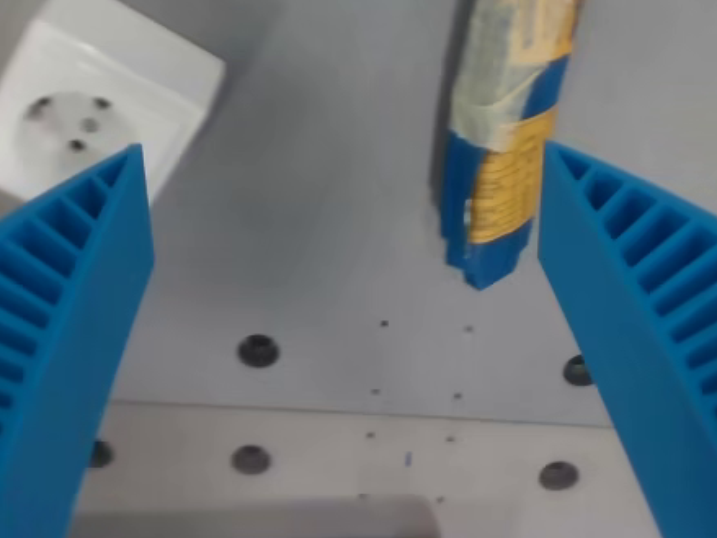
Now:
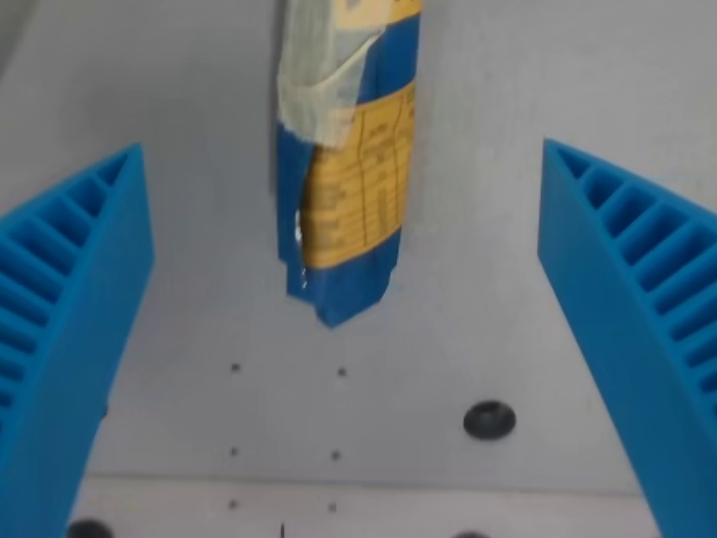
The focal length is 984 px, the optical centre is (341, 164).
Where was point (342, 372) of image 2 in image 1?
[469, 329]
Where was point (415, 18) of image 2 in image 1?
[565, 58]
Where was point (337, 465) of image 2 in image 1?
[457, 404]
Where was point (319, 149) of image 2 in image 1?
[488, 153]
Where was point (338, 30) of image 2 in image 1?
[513, 65]
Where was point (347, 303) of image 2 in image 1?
[491, 272]
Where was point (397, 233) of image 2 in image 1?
[531, 219]
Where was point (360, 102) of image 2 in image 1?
[522, 118]
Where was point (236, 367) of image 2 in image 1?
[383, 322]
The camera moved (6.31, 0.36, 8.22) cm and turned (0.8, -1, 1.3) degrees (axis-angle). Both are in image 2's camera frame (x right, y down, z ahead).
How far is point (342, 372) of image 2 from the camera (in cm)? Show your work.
In image 1: (469, 329)
Lens distortion: small
Corrected for the turn = (469, 329) rotated by (-0.8, 1, -1.3) degrees = (491, 340)
Disparity in x = 491 - 342 = 149 px
Pixels from centre = 491 - 341 = 150 px
Depth = (focal length * move right - pixels from centre * move ahead) / disparity = (984 * 6.31 - 150 * 8.22) / 149 = (6209.04 - 1233) / 149 = 4976.04 / 149 = 33.4 cm
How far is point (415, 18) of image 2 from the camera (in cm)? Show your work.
In image 1: (565, 58)
Lens distortion: small
Corrected for the turn = (565, 58) rotated by (-0.8, 1, -1.3) degrees = (580, 66)
Disparity in x = 580 - 415 = 165 px
Pixels from centre = 580 - 341 = 239 px
Depth = (focal length * move right - pixels from centre * move ahead) / disparity = (984 * 6.31 - 239 * 8.22) / 165 = (6209.04 - 1964.58) / 165 = 4244.46 / 165 = 25.7 cm
